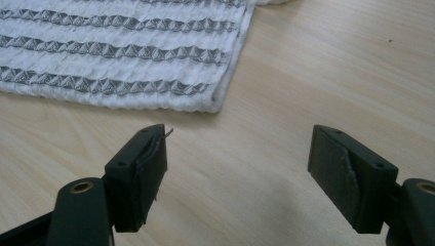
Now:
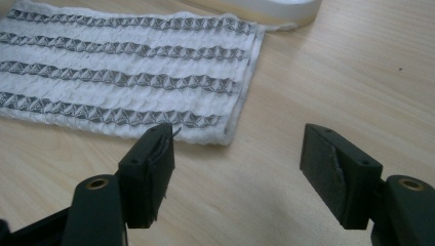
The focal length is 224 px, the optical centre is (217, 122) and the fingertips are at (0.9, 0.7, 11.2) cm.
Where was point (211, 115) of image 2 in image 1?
[198, 83]
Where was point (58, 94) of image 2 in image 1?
[44, 66]
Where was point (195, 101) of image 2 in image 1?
[183, 71]
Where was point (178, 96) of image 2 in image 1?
[166, 67]
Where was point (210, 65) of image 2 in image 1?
[200, 37]
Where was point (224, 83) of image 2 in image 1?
[212, 54]
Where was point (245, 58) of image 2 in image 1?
[235, 30]
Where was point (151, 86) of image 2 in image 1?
[139, 57]
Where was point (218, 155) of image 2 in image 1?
[205, 122]
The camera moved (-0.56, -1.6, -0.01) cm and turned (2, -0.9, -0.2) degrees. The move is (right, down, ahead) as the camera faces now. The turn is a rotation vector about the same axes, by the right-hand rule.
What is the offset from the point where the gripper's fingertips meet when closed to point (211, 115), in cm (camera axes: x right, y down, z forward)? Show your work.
Match in image 1: (198, 83)
Lens distortion: small
With the camera's turn undone = (198, 83) rotated by (-2, 0.9, 0.2) degrees = (202, 91)
Shift in y = 91 - 115 = -24 px
Pixels from centre = 91 - 122 = -31 px
Depth = (focal length * move down - pixels from centre * move ahead) / shift = (224 * (-1.6) - (-31) * (-0.01)) / (-24) = (-358.4 - 0.31) / (-24) = -358.71 / (-24) = 14.9 cm
Right of the camera = (x - centre x) * depth / focal length = (211 - 217) * 14.9 / 224 = -0.4 cm
Down from the camera = (y - centre y) * depth / focal length = (115 - 122) * 14.9 / 224 = -0.5 cm
Offset = (right, down, depth) - fingertips = (-0.4, -0.5, 14.9) - (0.9, 0.7, 11.2) = (-1.3, -1.2, 3.7) cm
Between the fingers? no
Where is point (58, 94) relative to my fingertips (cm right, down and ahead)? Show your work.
Match in image 1: (44, 66)
Lens distortion: small
With the camera's turn undone = (44, 66) rotated by (-2, 0.9, 0.2) degrees = (51, 74)
Shift in y = 74 - 94 = -20 px
Pixels from centre = 74 - 122 = -48 px
Depth = (focal length * move down - pixels from centre * move ahead) / shift = (224 * (-1.6) - (-48) * (-0.01)) / (-20) = (-358.4 - 0.48) / (-20) = -358.88 / (-20) = 17.9 cm
Right of the camera = (x - centre x) * depth / focal length = (58 - 217) * 17.9 / 224 = -12.7 cm
Down from the camera = (y - centre y) * depth / focal length = (94 - 122) * 17.9 / 224 = -2.2 cm
Offset = (right, down, depth) - fingertips = (-12.7, -2.2, 17.9) - (0.9, 0.7, 11.2) = (-13.6, -2.9, 6.7) cm
Between the fingers? no
